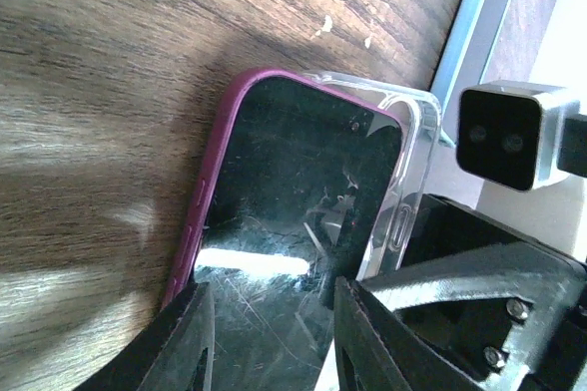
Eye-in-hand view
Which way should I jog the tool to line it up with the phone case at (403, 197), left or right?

right

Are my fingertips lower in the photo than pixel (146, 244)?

yes

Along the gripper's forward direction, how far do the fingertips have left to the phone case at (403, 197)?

3.3 in

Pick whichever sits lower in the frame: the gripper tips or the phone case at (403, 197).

the gripper tips

